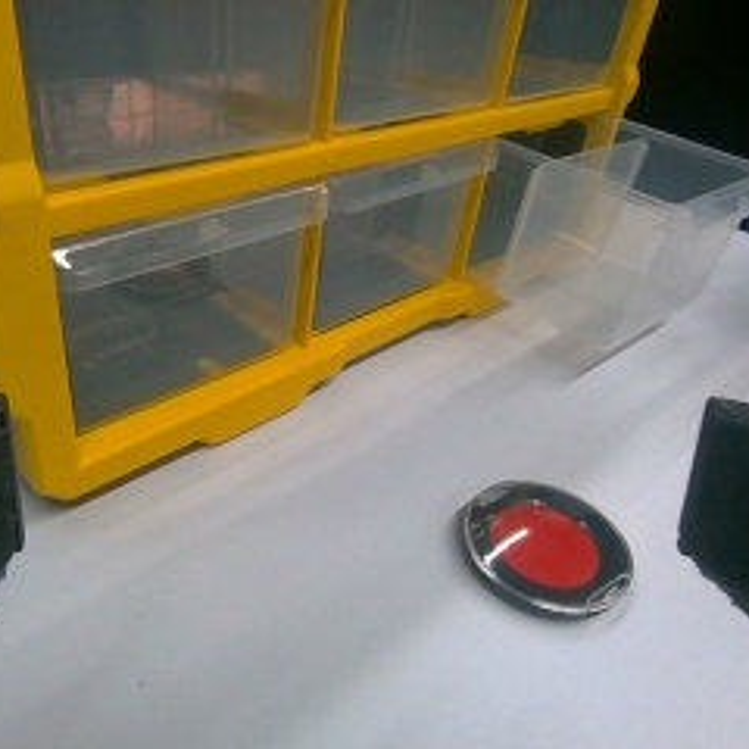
For my lab report, what is the width of the round red-and-black disc, in centimetres? Return JSON.
Answer:
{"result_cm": 6.3}
What's the depth to the round red-and-black disc, in centimetres? Return JSON.
Answer:
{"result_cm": 25.5}
